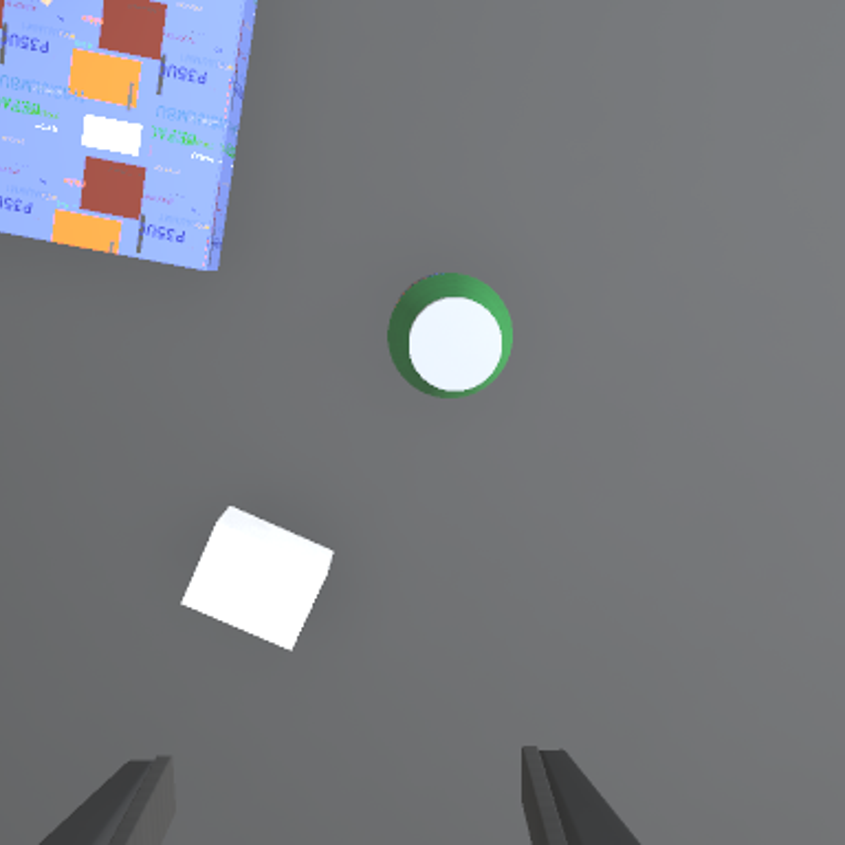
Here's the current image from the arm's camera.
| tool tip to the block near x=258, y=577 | 25.8 centimetres |
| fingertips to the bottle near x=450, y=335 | 16.4 centimetres |
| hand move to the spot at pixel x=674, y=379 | right 13.5 centimetres, up 3.6 centimetres and forward 27.0 centimetres |
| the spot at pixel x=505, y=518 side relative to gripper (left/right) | right |
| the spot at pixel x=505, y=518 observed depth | 40.1 centimetres |
